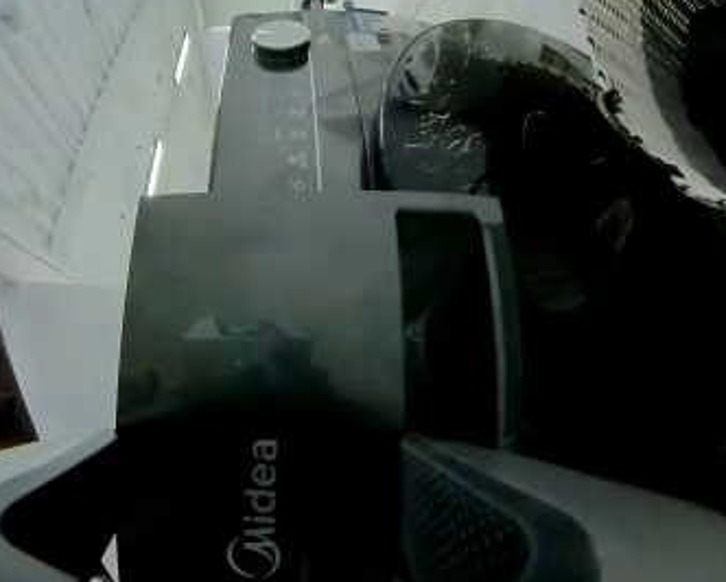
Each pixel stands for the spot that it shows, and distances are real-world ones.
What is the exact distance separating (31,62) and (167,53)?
3066 millimetres

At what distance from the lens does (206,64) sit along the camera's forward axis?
510.2cm

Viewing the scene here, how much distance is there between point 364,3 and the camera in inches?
95.50

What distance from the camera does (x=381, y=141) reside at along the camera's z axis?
0.25 meters

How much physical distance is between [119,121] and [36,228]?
5.797 ft

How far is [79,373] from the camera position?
1211 mm

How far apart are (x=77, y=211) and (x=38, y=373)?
5.081ft

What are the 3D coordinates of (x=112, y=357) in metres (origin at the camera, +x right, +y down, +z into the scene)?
(-1.207, 0.350, 1.303)

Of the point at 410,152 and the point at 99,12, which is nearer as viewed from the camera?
the point at 410,152

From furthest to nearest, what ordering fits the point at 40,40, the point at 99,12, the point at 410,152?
the point at 99,12, the point at 40,40, the point at 410,152

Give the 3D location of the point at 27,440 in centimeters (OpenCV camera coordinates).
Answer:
(-152.5, 76.3, 96.9)

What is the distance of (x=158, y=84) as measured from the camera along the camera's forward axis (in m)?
3.56

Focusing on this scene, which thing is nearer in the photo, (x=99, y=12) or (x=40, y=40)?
(x=40, y=40)

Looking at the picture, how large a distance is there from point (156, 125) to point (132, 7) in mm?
1629

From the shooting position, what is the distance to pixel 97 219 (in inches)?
97.25

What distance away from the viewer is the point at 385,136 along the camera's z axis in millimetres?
250

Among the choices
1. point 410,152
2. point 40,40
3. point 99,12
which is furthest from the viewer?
point 99,12

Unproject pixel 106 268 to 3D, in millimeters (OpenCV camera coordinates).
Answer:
(-2595, -233, 2704)

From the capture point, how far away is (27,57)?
121.5 centimetres

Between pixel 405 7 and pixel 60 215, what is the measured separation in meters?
3.43

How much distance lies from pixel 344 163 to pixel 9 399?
1.88 metres

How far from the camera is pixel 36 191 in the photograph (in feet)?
5.19

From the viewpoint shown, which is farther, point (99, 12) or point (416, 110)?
point (99, 12)
